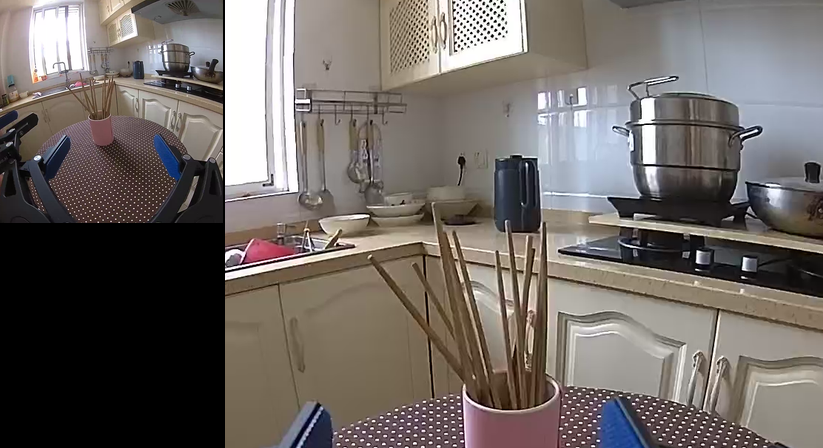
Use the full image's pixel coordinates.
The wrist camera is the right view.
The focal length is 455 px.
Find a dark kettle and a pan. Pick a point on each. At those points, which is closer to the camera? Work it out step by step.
Dark kettle: pixel (518, 194), depth ≈ 133.7 cm
Pan: pixel (816, 208), depth ≈ 65.0 cm
Depths: 65.0 < 133.7
Answer: pan
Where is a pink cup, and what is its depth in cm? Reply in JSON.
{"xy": [511, 446], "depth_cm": 34.8}
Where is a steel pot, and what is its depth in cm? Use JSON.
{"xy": [683, 149], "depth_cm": 88.2}
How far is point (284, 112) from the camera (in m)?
1.503
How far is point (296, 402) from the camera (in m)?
1.074
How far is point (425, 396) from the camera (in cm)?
137.9
